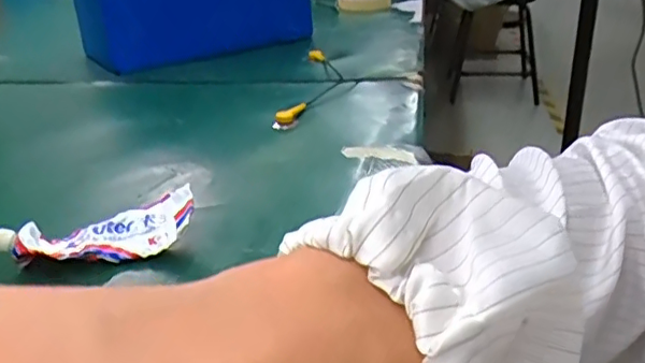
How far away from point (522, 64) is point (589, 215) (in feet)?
6.616

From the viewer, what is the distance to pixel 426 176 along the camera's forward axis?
0.173 meters

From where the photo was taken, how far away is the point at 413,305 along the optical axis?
14.2 centimetres

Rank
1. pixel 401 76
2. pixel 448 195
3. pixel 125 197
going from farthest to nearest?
1. pixel 401 76
2. pixel 125 197
3. pixel 448 195

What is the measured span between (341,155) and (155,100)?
21.4cm

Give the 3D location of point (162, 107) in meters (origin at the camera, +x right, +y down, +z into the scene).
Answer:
(-0.150, -0.069, 0.588)

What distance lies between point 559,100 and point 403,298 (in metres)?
2.024

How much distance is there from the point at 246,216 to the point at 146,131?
0.638ft

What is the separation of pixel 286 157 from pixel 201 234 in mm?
116

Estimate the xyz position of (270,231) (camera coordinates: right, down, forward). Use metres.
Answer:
(-0.034, 0.033, 0.408)

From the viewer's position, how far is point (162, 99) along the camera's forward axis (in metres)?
0.603

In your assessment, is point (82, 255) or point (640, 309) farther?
point (82, 255)

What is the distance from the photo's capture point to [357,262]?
0.151 meters

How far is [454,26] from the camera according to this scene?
204.3 cm

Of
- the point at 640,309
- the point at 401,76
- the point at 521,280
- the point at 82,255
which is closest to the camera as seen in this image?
the point at 521,280

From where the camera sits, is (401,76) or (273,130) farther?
(401,76)

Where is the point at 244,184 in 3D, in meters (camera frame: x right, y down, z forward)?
(-0.058, 0.002, 0.469)

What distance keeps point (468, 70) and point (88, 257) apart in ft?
6.868

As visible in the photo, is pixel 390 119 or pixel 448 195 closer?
pixel 448 195

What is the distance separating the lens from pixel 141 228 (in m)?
0.394

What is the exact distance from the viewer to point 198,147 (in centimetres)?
52.4

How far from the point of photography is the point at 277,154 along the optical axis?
0.513 metres

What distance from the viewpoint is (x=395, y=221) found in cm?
15.5
